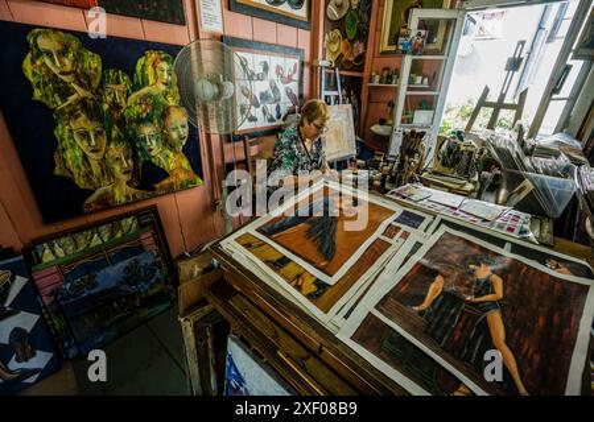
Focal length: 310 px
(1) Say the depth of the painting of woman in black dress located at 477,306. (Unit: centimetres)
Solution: 80.8 centimetres
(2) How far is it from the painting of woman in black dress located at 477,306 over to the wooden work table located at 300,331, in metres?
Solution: 0.466 metres
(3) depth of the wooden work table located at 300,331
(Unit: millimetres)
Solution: 858 millimetres
